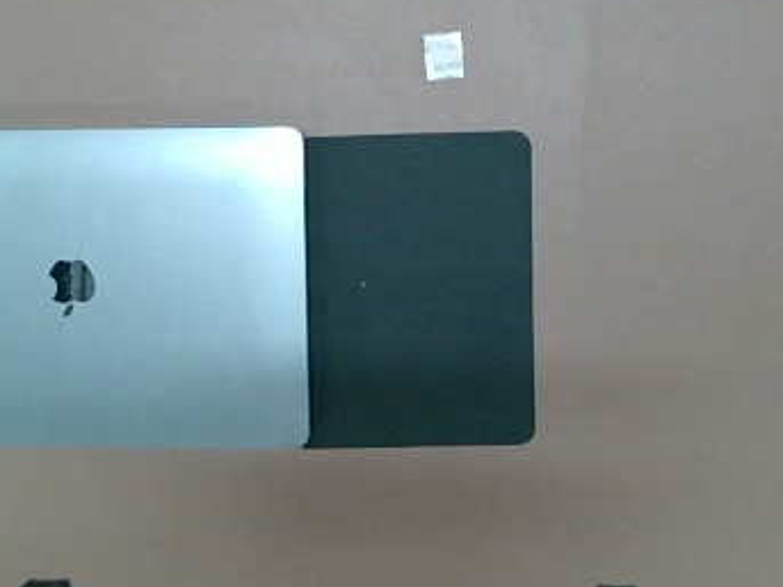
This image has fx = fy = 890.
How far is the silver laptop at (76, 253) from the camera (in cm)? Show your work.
Physical size: about 20.6 cm
Edges: (76, 131), (76, 444)
Apparent size = 444 - 131 = 313 px
Depth = focal length * physical size / apparent size = 890 * 20.6 / 313 = 58.6 cm
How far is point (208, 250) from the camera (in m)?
0.57
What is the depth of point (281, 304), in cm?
57.6
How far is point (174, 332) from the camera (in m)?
0.58
